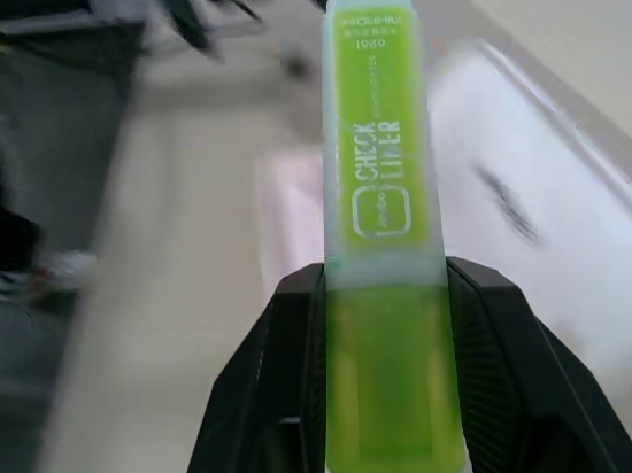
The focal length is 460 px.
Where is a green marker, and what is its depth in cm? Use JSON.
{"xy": [393, 397], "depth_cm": 8.3}
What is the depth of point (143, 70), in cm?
42.6
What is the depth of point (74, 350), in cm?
23.3
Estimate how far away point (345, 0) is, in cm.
11.8
